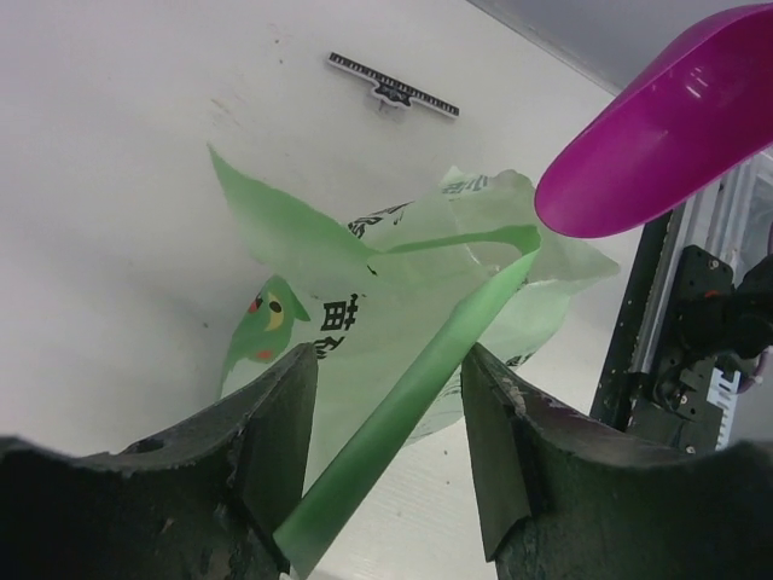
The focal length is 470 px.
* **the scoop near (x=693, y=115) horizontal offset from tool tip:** right: 13.1 cm
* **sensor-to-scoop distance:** 19.8 cm
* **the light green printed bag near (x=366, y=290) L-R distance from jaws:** left: 1.0 cm
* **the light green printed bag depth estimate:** 21.7 cm
